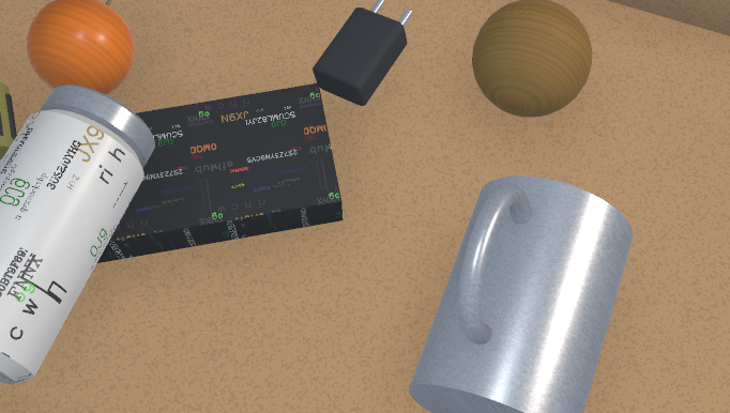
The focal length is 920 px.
- Depth to the ball @ 532,57, please. Roughly is fine.
- 49 centimeters
- Depth to the jar @ 32,236, please. Roughly is fine.
- 41 centimeters
- Depth to the surface at 285,19, please. Roughly is fine.
- 57 centimeters
- Depth to the surface at 229,319, please. Roughly is fine.
- 49 centimeters
- Depth to the surface at 23,286, please. Roughly is fine.
- 41 centimeters
- Depth to the surface at 228,14, please. Roughly is fine.
- 57 centimeters
